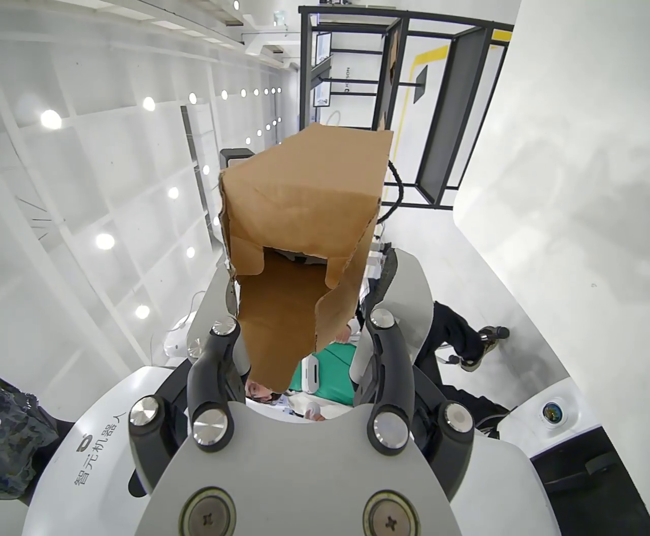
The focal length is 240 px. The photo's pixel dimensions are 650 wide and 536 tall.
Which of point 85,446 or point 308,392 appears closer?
point 85,446

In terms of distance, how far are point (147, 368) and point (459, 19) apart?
1.331 m

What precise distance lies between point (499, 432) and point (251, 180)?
3.570 feet

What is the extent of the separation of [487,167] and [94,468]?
2.238 ft

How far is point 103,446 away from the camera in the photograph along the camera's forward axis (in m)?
0.264

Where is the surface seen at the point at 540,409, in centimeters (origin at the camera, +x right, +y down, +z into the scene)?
(60.3, 35.7, 55.4)

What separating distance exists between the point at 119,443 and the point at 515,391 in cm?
147.8

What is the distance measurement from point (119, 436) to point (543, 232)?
0.566 meters

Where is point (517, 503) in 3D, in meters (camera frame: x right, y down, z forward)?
(0.246, 0.265, 0.240)

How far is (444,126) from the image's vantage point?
1150mm

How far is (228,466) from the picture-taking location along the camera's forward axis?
54mm

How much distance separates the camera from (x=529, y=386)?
0.959 metres

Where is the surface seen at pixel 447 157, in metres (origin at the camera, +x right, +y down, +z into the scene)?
(0.704, -0.531, 1.124)

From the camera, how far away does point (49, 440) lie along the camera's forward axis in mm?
341

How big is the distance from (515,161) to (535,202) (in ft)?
0.269

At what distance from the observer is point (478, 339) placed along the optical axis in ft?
3.812

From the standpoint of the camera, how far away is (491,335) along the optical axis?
1.179m

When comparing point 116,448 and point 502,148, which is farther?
point 502,148

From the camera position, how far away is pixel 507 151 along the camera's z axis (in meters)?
0.352

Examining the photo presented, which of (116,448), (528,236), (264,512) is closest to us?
(264,512)

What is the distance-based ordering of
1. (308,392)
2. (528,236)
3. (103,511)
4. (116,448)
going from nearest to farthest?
(103,511)
(116,448)
(528,236)
(308,392)

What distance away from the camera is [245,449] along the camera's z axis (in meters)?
0.057
